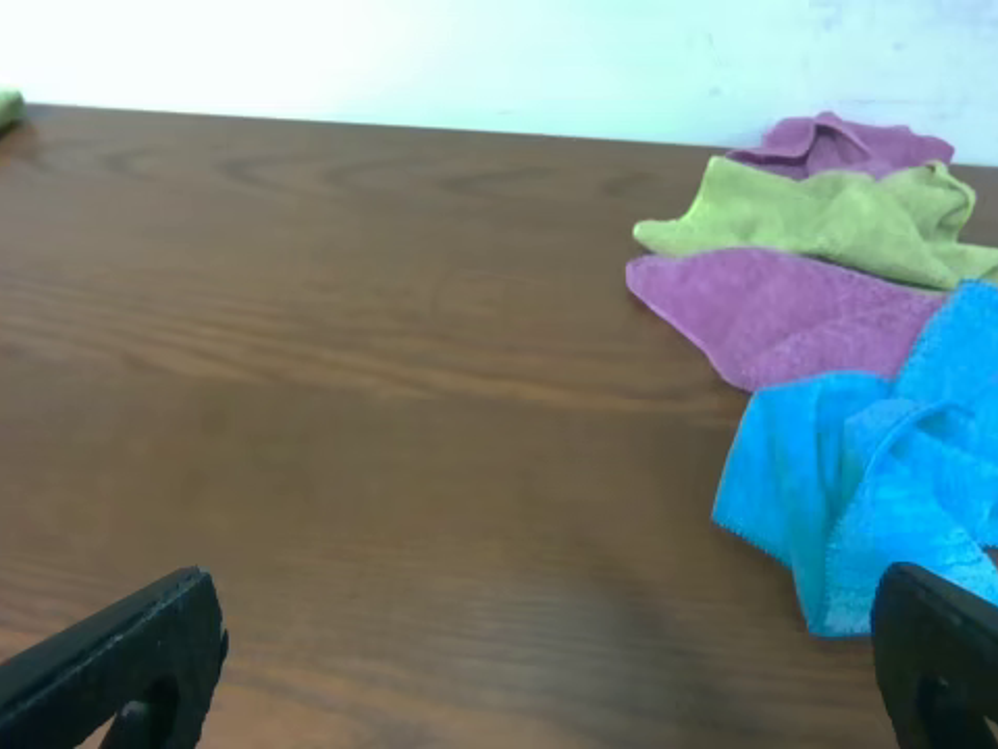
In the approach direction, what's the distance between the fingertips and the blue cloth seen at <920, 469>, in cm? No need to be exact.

18 cm

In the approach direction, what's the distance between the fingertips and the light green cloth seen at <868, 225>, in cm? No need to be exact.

37 cm

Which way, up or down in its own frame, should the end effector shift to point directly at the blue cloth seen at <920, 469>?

down

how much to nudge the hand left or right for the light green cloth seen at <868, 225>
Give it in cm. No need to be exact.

21 cm to the right

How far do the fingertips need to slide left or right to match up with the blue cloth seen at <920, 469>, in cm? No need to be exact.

17 cm to the right

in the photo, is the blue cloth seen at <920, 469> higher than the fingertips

yes

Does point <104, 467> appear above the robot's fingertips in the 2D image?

yes

